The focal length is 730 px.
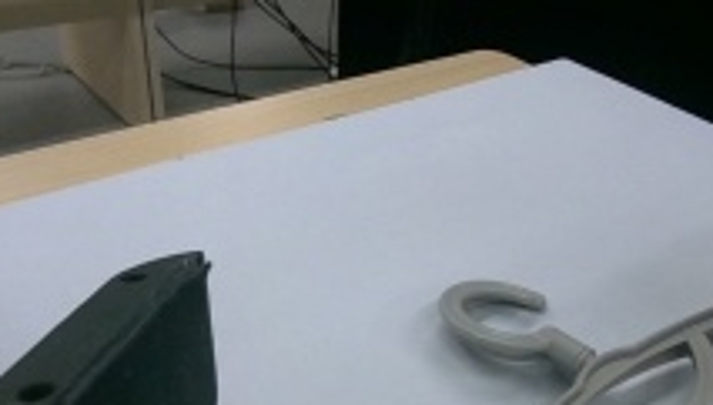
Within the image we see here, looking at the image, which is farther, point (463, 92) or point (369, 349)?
point (463, 92)

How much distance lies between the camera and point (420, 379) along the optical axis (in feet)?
1.088

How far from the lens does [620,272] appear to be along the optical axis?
0.409 meters

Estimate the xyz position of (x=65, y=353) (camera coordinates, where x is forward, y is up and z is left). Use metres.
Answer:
(0.075, -0.015, 0.029)

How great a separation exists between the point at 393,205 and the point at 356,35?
4.089 ft

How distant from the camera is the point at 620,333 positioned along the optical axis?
364mm

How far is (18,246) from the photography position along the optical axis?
1.328 ft

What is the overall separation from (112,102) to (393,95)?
1.560 meters

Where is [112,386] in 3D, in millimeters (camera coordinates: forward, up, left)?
(73, -18, 24)

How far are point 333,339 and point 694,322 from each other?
174 millimetres

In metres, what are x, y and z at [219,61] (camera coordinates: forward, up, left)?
(2.276, 0.425, 0.409)

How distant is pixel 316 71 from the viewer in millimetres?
2271

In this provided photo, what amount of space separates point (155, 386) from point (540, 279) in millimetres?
343

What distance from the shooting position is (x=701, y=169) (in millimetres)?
518

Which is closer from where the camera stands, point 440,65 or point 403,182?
point 403,182

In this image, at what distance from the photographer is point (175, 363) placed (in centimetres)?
8.7

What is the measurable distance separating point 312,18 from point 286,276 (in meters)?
1.989

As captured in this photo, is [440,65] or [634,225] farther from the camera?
[440,65]

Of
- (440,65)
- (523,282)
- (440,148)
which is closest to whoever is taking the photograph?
(523,282)

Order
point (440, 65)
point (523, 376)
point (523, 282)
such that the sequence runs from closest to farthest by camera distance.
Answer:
point (523, 376) < point (523, 282) < point (440, 65)

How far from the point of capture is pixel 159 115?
1.899 meters

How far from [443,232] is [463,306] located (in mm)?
80

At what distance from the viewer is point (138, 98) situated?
6.201 feet
